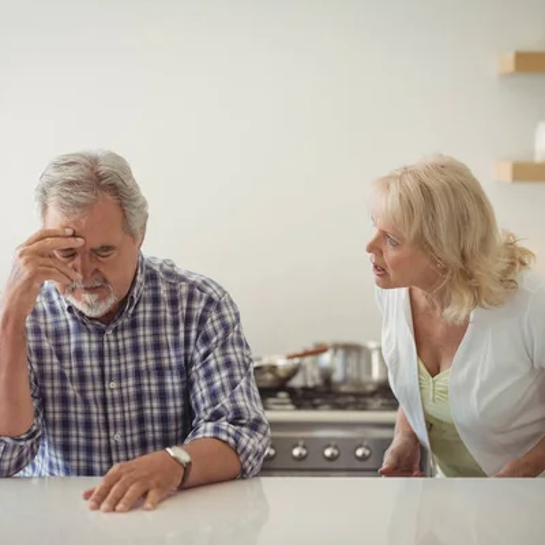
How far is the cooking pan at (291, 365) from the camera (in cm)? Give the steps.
Endpoints: (253, 367), (329, 347)
Physical span ≈ 24.3 cm
Span in pixels = √((329 - 253)² + (367 - 347)²) = 79 px
Focal length ≈ 1170 px
Depth = focal length × physical span / span in pixels = 1170 × 24.3 / 79 = 359.9 cm
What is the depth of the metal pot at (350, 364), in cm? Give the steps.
Endpoints: (320, 367), (386, 367)
Physical span ≈ 20.7 cm
Span in pixels = 386 - 320 = 66 px
Depth = focal length × physical span / span in pixels = 1170 × 20.7 / 66 = 367.0 cm
